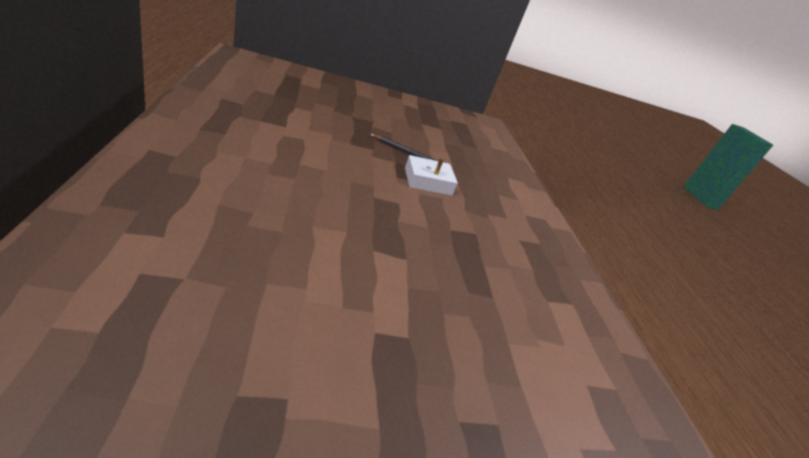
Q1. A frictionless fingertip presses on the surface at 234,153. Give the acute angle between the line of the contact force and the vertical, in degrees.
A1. 0°

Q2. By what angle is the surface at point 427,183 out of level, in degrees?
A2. 90°

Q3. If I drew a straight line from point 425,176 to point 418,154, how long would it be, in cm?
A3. 9.1 cm

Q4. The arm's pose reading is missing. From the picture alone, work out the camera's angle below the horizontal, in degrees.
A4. 34°

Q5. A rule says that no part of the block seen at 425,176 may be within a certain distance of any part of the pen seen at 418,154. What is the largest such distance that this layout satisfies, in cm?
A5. 1.6 cm

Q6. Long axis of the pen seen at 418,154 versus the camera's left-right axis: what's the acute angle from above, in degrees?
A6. 20°

